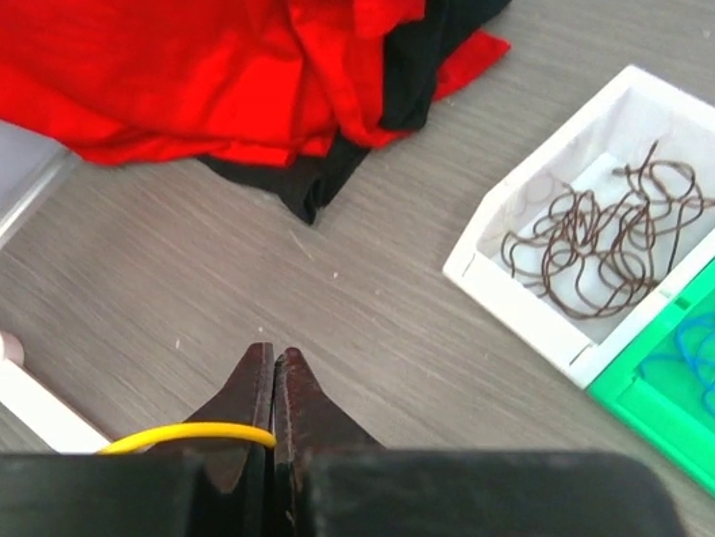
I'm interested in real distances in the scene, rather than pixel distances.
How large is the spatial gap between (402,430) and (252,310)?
14.9 centimetres

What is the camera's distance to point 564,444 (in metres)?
0.395

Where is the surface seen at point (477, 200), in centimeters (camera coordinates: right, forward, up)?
(9.4, 48.1, 5.3)

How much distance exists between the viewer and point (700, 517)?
36.9 cm

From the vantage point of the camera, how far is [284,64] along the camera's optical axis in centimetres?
44.3

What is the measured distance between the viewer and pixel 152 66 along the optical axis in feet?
1.449

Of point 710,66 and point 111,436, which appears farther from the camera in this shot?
point 710,66

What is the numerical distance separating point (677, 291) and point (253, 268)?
0.294 meters

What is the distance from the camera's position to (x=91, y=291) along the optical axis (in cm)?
48.9

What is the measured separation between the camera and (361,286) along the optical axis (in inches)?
18.13

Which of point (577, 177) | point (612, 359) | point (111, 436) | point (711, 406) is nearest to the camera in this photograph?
point (612, 359)

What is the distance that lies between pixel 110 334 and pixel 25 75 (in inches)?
8.70

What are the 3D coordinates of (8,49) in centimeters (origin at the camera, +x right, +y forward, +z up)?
(-26.1, 41.2, 16.5)

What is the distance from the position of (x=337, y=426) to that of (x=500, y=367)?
13.69 inches

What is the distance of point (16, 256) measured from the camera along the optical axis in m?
0.515

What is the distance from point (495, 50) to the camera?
0.534 metres

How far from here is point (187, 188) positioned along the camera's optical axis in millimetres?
523

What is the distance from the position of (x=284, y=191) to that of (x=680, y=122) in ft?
0.902

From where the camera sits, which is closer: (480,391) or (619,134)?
(480,391)

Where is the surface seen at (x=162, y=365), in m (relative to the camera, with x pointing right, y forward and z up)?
(-0.156, 0.450, -0.078)

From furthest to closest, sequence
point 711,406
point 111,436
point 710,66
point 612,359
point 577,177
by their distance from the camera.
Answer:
point 710,66, point 577,177, point 111,436, point 711,406, point 612,359

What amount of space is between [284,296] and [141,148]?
0.662ft

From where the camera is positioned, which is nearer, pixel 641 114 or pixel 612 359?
pixel 612 359
